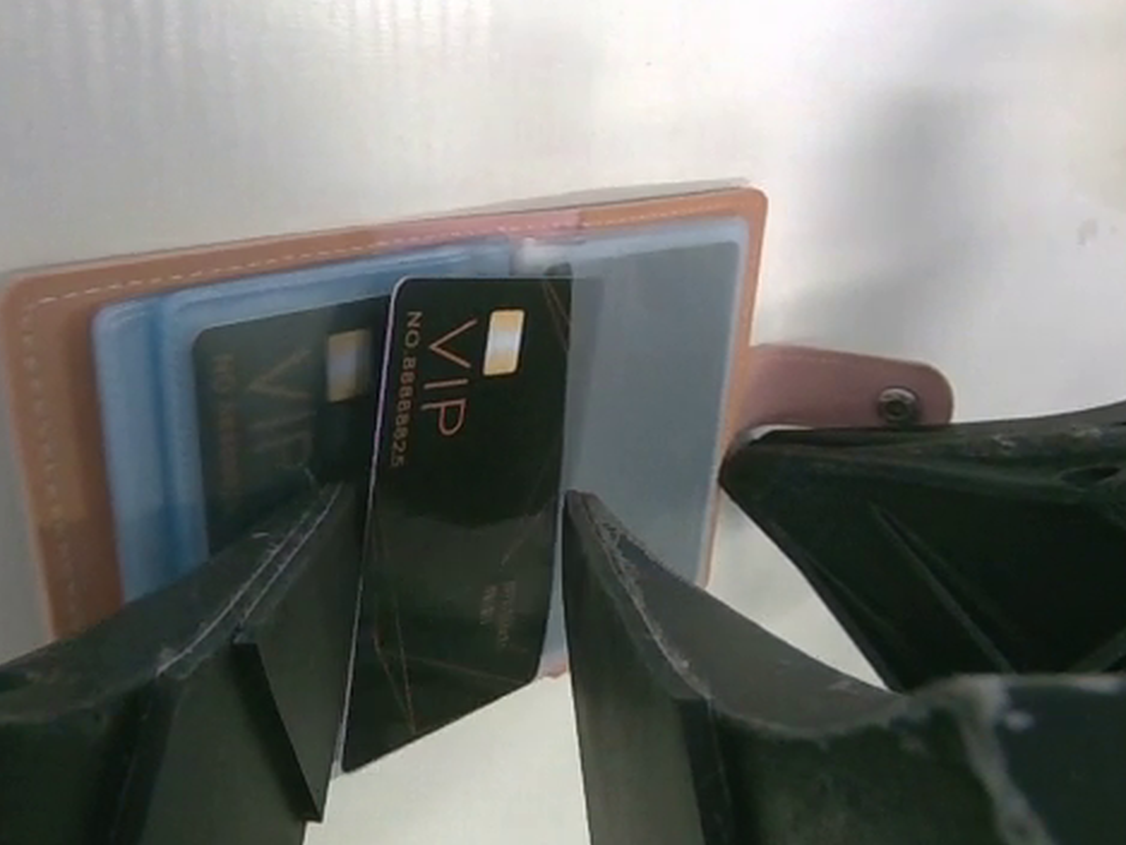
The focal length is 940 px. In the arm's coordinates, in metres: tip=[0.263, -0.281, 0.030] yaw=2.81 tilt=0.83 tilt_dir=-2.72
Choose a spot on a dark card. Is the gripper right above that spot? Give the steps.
Dark card: pixel (466, 447)
Spot straight below the gripper: (418, 479)
Error right in the picture ≈ 0.011 m
Error up in the picture ≈ 0.003 m
Picture right, in the arm's axes = (cos(yaw), sin(yaw)) = (cos(2.81), sin(2.81)) = (-0.946, 0.326)
Picture up, in the arm's axes = (-sin(yaw), cos(yaw)) = (-0.326, -0.946)
Move = error right * picture right + error up * picture up = 0.011 * (-0.946, 0.326) + 0.003 * (-0.326, -0.946) = (-0.011, 0.001) m
Target = tip + move = (0.263, -0.281) + (-0.011, 0.001) = (0.252, -0.280) m
Length of the move = sqrt((-0.011)^2 + 0.001^2) = 0.011 m
Lined up (within 0.02 m)? 0.011 < 0.02, so yes
